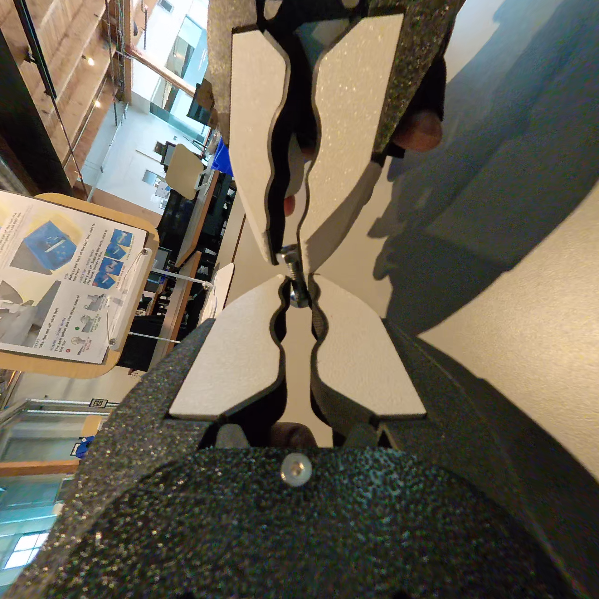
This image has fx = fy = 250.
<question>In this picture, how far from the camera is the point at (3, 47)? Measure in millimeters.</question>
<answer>2021 millimeters</answer>
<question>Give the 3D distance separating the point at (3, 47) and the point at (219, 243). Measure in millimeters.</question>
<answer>2249 millimeters</answer>
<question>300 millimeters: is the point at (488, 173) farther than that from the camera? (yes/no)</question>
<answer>no</answer>
